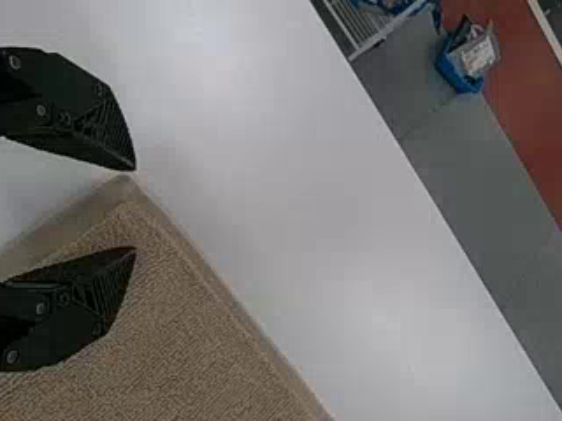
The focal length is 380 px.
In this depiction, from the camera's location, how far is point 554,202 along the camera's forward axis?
1973mm

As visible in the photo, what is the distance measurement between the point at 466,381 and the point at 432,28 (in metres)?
1.790

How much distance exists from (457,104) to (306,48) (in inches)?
65.51

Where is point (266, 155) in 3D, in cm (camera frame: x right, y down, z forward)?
(-1.0, -3.7, 25.4)

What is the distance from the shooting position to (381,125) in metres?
0.305

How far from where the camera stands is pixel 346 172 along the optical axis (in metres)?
0.282

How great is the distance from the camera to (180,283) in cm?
21.3

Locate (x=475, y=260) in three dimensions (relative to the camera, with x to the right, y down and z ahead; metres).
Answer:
(0.795, 0.206, 1.585)

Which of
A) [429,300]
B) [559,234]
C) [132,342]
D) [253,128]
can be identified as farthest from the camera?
[559,234]

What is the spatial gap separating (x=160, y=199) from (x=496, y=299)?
1732 mm

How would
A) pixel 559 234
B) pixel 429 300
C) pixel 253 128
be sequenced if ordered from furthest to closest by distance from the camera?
pixel 559 234
pixel 429 300
pixel 253 128

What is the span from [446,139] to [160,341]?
1.662 meters

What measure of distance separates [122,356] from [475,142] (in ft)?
6.051

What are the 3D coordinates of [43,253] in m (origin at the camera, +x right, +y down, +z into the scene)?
(-0.120, 0.022, 0.186)

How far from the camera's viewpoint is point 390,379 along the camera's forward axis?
0.274m

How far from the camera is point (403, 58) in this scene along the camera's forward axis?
1585 mm

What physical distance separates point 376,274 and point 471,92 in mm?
1695

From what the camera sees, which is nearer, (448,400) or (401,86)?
(448,400)

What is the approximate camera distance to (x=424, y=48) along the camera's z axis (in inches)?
65.57

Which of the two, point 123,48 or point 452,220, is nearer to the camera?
point 123,48

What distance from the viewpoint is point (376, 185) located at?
29.4cm

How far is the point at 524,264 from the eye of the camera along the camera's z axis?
174.8 cm
